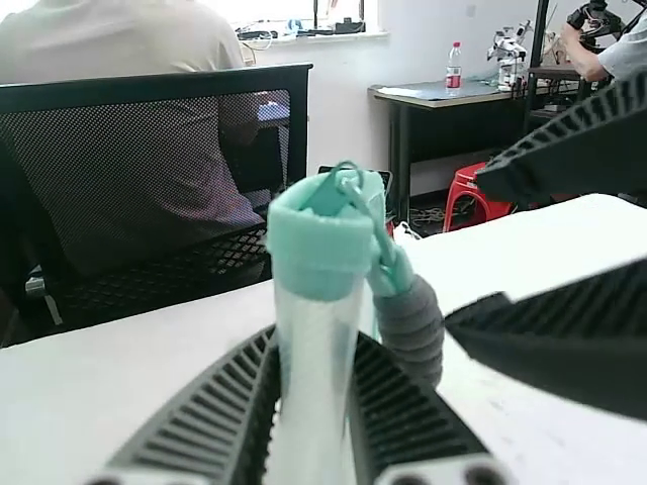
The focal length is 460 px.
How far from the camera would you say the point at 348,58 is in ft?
7.049

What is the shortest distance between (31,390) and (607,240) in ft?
1.957

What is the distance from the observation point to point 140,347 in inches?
15.85

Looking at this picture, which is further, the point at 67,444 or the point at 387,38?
the point at 387,38

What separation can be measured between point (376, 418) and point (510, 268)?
0.433 meters

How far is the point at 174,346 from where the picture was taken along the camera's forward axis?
0.401 metres

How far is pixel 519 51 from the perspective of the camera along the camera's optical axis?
6.160 feet

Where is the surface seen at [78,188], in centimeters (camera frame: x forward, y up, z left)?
(66.3, 8.0, 35.6)

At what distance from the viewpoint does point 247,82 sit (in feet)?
2.253

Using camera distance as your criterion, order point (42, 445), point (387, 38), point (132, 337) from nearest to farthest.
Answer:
point (42, 445), point (132, 337), point (387, 38)

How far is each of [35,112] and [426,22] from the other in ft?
6.740

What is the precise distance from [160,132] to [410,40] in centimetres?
188.8

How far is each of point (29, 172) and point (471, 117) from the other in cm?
196.8

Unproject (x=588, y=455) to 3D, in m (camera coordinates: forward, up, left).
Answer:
(0.282, -0.131, -0.163)

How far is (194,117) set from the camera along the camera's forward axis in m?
0.683

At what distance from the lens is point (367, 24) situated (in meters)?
2.134

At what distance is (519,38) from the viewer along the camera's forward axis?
188.8cm

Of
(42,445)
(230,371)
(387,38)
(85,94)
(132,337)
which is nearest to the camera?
(230,371)

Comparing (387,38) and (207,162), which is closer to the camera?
(207,162)

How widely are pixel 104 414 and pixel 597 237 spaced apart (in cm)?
53.9

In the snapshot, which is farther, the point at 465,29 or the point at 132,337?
the point at 465,29

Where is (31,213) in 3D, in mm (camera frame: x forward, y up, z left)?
(655, 43, 418)

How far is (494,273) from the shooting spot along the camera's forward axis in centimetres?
48.0
